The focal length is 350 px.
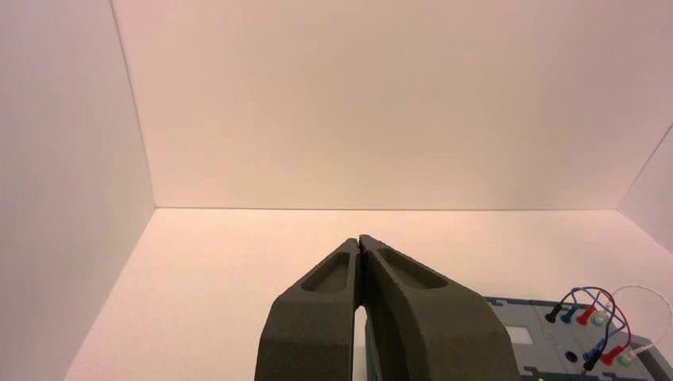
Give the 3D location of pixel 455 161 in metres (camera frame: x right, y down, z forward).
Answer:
(0.255, -0.068, 0.729)

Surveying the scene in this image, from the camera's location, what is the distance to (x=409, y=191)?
0.761m

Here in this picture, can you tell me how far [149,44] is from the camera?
0.547 meters

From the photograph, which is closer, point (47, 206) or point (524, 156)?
point (47, 206)

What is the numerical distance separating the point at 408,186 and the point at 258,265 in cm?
35.8

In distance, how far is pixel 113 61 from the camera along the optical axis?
52.4cm

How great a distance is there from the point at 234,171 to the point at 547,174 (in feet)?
2.254

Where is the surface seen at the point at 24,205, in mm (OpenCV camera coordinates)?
(-332, 13, 364)

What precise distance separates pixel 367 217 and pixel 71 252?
51.8cm

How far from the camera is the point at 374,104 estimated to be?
2.098ft

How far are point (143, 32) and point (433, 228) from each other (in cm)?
64.5

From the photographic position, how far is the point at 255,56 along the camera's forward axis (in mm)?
573

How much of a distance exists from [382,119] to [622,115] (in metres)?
0.510

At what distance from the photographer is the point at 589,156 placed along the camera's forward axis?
758mm

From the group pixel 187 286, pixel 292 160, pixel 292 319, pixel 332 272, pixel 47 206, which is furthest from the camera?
pixel 292 160

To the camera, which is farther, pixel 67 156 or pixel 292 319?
pixel 67 156

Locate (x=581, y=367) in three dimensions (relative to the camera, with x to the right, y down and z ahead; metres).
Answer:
(0.308, 0.218, 0.426)

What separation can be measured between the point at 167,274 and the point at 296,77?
40.3 centimetres

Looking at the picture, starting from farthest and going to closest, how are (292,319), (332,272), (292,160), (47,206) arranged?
(292,160) → (47,206) → (332,272) → (292,319)

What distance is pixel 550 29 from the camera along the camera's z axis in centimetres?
59.6

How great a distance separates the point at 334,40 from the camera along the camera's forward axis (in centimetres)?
57.1

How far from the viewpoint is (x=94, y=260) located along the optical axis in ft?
1.622

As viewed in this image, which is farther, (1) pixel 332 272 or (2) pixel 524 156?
(2) pixel 524 156
